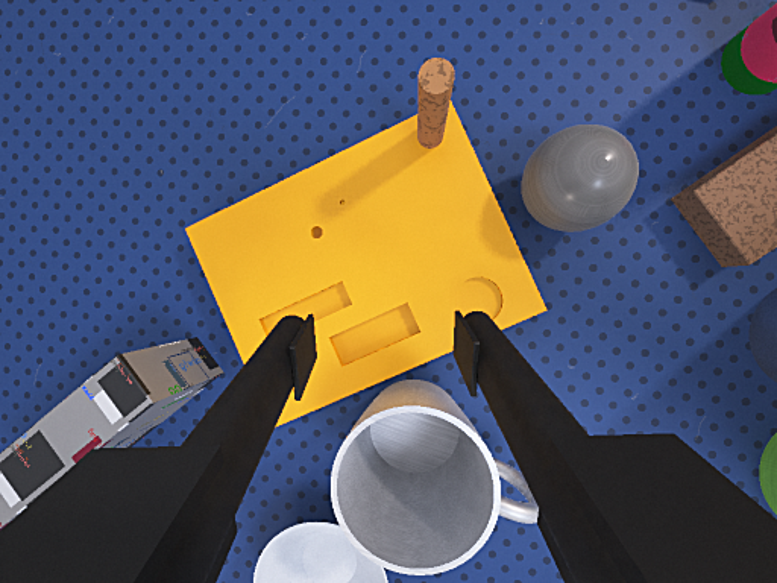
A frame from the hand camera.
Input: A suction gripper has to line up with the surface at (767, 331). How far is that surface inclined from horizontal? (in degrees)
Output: 89 degrees
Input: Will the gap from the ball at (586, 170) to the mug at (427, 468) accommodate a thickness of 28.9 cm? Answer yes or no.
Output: No
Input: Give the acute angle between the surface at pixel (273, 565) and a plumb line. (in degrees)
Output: 45 degrees
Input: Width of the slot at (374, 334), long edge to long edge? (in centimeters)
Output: 2.4 cm
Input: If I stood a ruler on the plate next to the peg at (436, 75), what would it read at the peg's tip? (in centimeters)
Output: 6.8 cm
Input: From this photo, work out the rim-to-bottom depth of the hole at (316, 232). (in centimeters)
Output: 0.6 cm
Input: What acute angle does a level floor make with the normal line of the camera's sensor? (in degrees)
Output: 86 degrees
